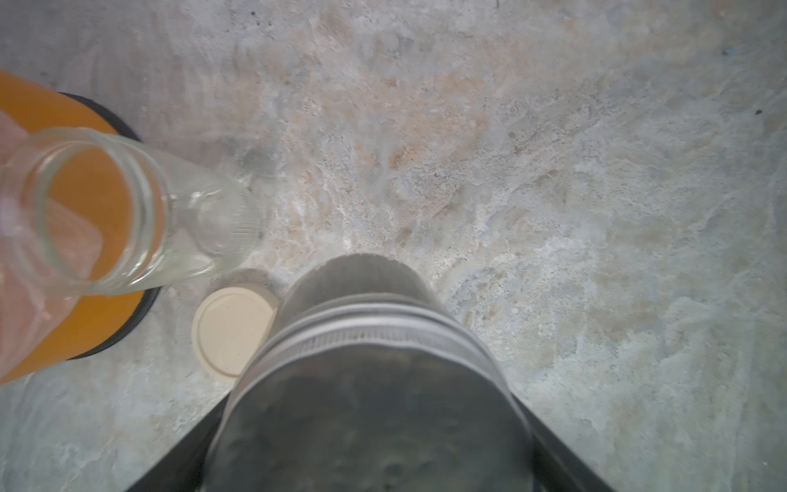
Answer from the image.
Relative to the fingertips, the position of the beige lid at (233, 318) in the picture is higher.
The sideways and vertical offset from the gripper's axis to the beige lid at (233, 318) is 12.6 centimetres left and 7.2 centimetres down.
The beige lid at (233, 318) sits 19.2 centimetres from the gripper's fingertips.
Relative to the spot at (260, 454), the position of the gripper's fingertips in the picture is higher.
